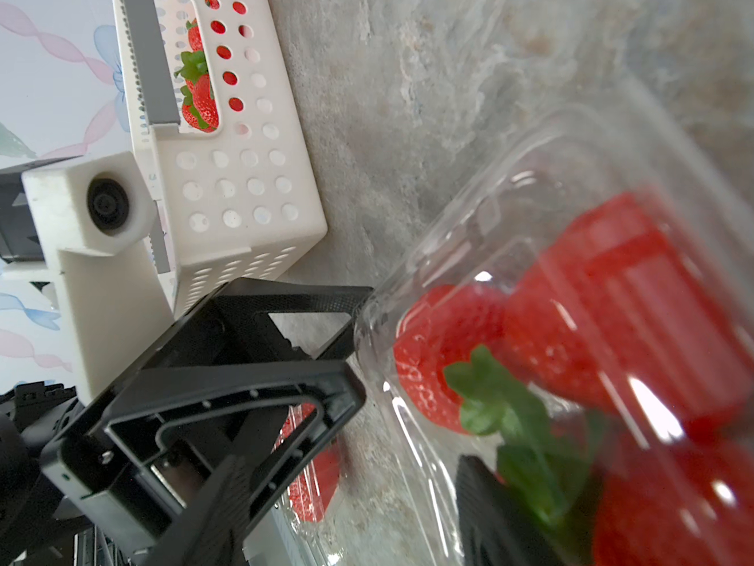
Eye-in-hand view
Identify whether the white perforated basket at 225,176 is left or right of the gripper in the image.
Going by the photo, left.
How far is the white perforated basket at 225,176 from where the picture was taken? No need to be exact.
About 8 inches.
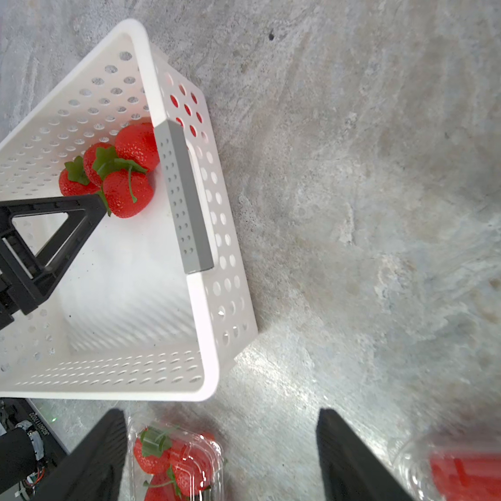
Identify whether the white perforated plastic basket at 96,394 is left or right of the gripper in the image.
Going by the photo, left.
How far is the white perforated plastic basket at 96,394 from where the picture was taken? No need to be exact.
About 8 inches.
